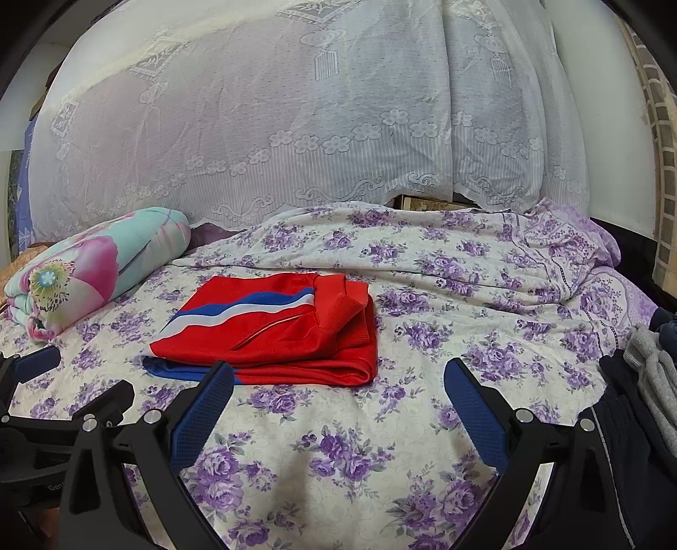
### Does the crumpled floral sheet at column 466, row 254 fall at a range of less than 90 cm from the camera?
Yes

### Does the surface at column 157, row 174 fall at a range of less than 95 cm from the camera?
Yes

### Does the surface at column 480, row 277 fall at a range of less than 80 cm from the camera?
Yes

